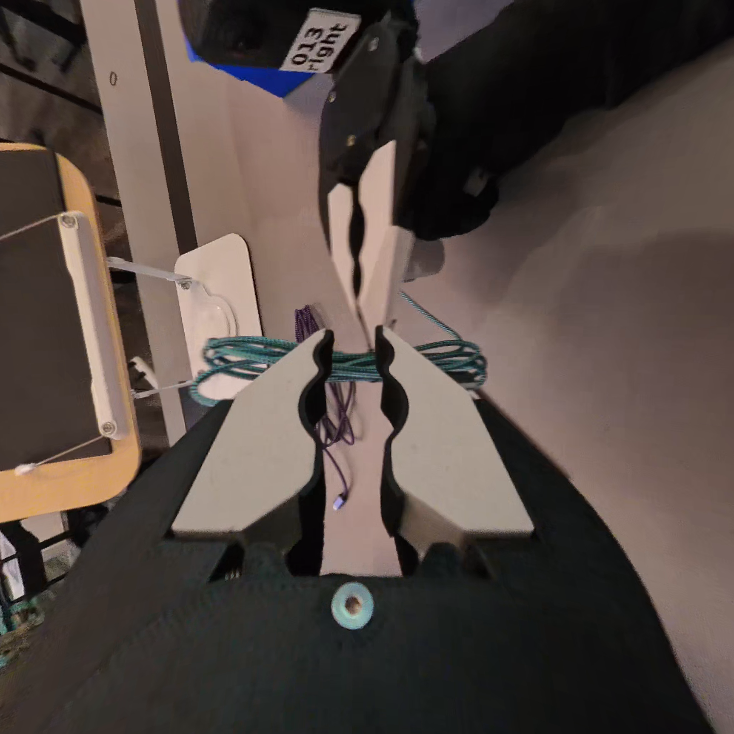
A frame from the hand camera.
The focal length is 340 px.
Give me the depth of point (472, 152). Give it in cm. No need to be exact. 20 cm
Need depth of point (84, 125) from the camera. Give it in cm. No need to be exact. 191 cm
how far away is point (228, 218) from the camera in this shot
Give it in cm. No need to be exact. 44 cm
Camera-to-point (101, 122) range? Give it in cm. No need to be exact. 180 cm
What distance is point (417, 637) from the camera at? Give it in cm. No need to be exact. 5 cm
Distance from camera: which is greater, point (464, 442) or point (47, 323)? point (47, 323)
how far between point (101, 122) and point (228, 218)
Give it in cm. No need to be exact. 216 cm
